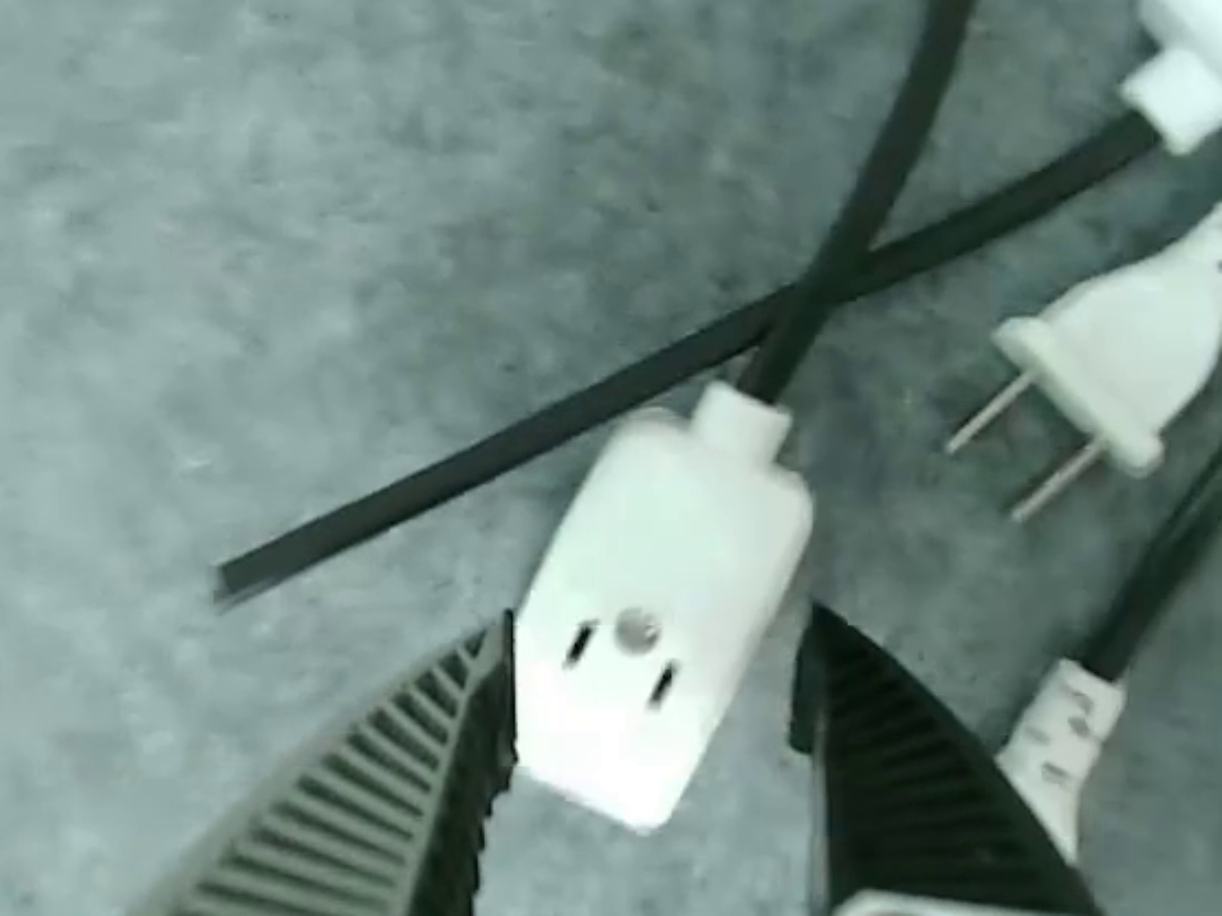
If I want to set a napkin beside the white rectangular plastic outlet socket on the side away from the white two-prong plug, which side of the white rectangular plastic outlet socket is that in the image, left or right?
Left.
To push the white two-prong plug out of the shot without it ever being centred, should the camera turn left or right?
Left.
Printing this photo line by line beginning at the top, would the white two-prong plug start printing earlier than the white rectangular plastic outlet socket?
Yes.
